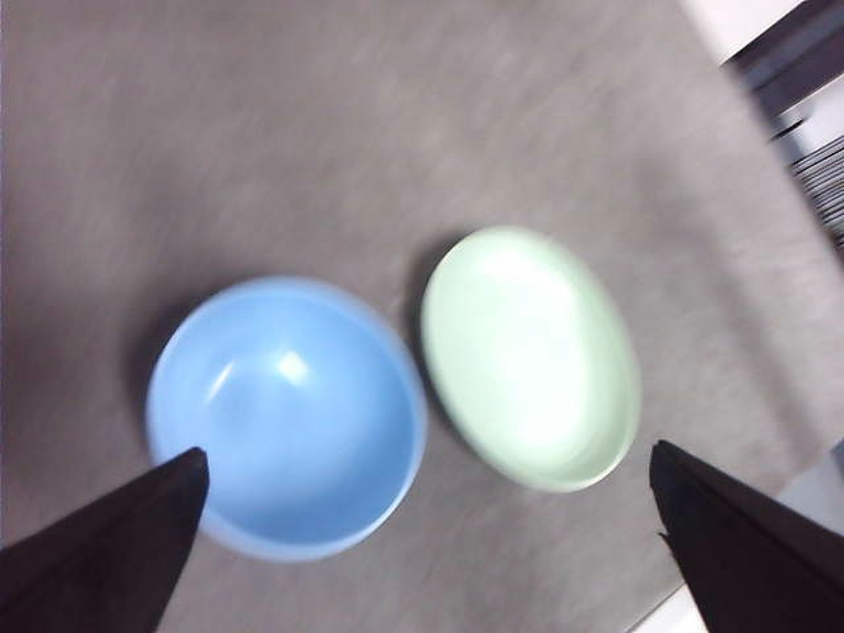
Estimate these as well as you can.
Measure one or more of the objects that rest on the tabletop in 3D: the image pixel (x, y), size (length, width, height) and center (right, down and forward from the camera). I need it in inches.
- light green bowl: [528, 354]; [7.8, 7.5, 1.0]; [3.3, 1.2, 18.0] in

